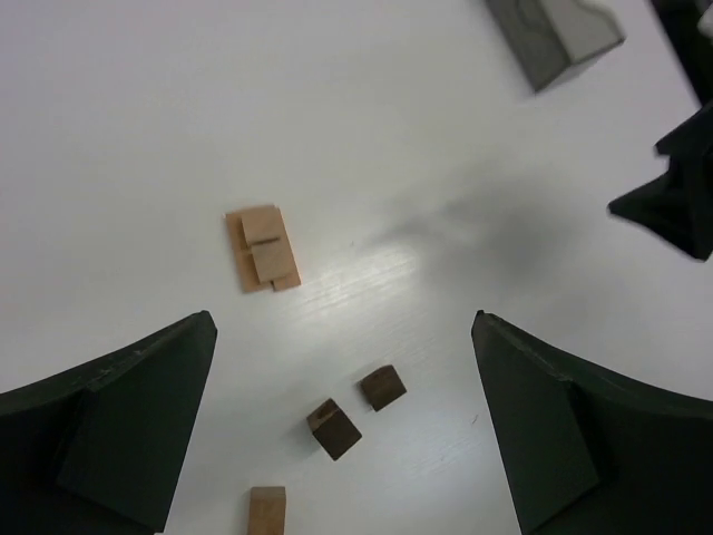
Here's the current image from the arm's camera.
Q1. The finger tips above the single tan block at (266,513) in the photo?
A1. Yes.

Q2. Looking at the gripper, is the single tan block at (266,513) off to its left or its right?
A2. Left.

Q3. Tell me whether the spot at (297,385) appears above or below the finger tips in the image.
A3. Below.

